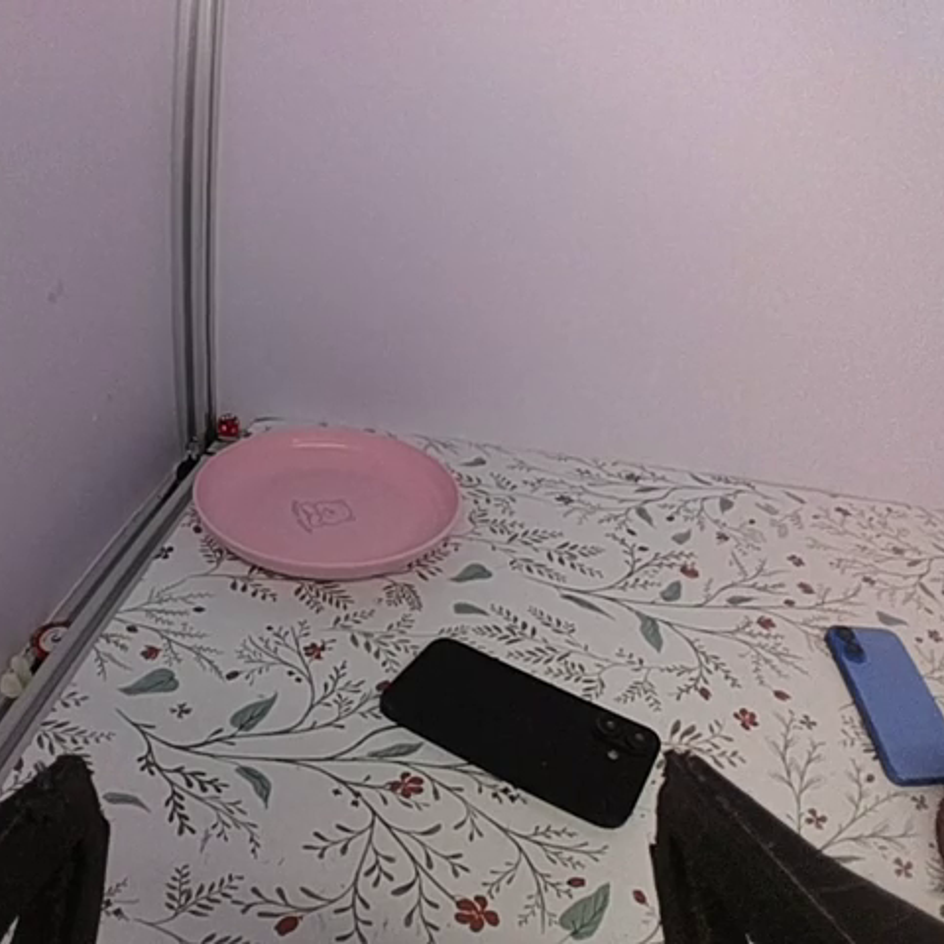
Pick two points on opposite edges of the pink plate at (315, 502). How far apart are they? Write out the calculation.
Actual size ~ 19.4 cm
Opposite edges: (195, 503), (457, 503)
Size in pixels = 457 - 195 = 262 px
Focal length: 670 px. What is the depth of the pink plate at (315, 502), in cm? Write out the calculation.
Depth = focal length * actual size / size in pixels = 670 * 19.4 / 262 = 49.6 cm
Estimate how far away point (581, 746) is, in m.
0.319
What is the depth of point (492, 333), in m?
0.592
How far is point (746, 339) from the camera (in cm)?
55.3
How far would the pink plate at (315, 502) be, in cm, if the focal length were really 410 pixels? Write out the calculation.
Depth = focal length * actual size / size in pixels = 410 * 19.4 / 262 = 30.4 cm
